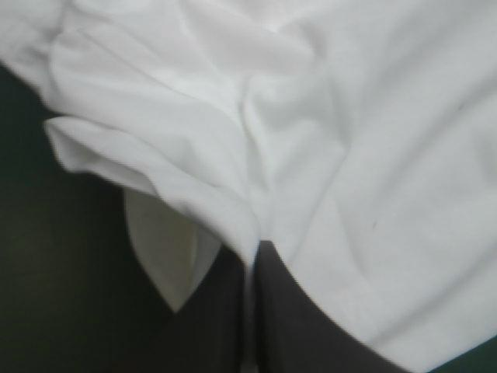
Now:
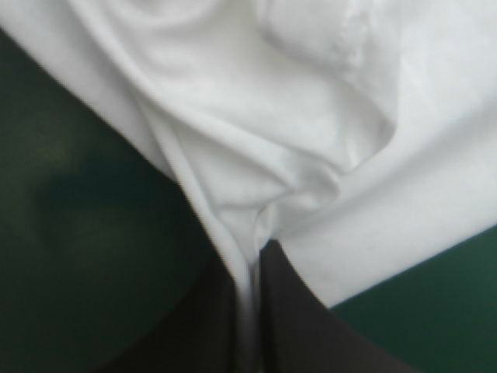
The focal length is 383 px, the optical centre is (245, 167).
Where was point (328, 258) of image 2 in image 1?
out of view
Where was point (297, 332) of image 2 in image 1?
on the gripper
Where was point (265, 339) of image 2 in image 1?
on the gripper
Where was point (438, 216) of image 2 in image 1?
out of view
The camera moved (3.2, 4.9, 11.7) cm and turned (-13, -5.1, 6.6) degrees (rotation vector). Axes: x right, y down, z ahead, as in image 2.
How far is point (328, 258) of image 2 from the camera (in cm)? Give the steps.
In image 1: out of view, so can't triangulate
Depth by eye ≈ 11.9 cm
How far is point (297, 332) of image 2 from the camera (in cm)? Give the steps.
In image 1: it moves with the camera, so can't triangulate
Depth by eye ≈ 7.0 cm
